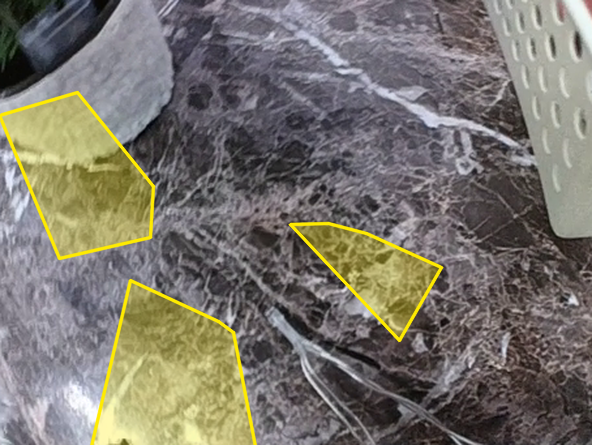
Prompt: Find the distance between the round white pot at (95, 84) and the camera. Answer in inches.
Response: Around 6.8 inches

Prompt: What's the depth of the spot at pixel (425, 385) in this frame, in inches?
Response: Around 5.5 inches

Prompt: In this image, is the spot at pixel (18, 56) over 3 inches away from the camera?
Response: Yes

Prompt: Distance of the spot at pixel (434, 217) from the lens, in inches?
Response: Around 6.5 inches

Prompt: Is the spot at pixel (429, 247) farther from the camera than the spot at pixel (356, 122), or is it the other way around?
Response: The spot at pixel (356, 122)

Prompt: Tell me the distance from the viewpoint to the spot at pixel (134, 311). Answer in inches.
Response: Around 6.9 inches

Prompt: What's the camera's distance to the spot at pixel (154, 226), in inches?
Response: Around 7.5 inches

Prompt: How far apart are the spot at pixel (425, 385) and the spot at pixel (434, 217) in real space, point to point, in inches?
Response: Around 2.4 inches

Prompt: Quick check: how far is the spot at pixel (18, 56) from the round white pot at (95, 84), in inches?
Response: Around 1.5 inches

